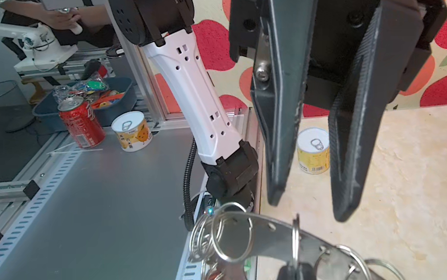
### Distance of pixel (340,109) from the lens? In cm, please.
14.2 cm

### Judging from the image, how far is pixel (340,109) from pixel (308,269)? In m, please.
0.080 m

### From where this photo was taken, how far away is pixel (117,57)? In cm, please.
105.8 cm

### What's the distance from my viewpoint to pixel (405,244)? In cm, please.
46.7 cm

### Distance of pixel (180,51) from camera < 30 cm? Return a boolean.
false

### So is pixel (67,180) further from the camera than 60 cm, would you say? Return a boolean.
true

